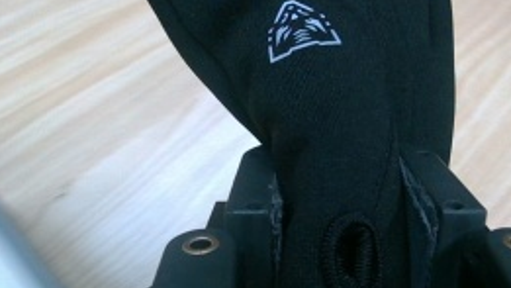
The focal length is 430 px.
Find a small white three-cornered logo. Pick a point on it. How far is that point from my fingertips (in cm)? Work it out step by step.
Where the fingertips would meet: pixel (343, 192), depth ~ 11.2 cm
Small white three-cornered logo: pixel (302, 30), depth ~ 9.9 cm
Forward = object depth - fingertip depth = 9.9 - 11.2 = -1.3 cm
Right of the fingertips ~ -1.1 cm
Down from the fingertips ~ -3.8 cm
Total distance = sqrt(forward**2 + right**2 + down**2) = sqrt((-1.3)**2 + (-1.1)**2 + (-3.8)**2) = 4.2 cm
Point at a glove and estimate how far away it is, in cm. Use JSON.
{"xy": [351, 96], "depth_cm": 9.5}
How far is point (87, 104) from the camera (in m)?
0.28
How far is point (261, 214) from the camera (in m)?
0.08
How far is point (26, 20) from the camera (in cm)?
31.0
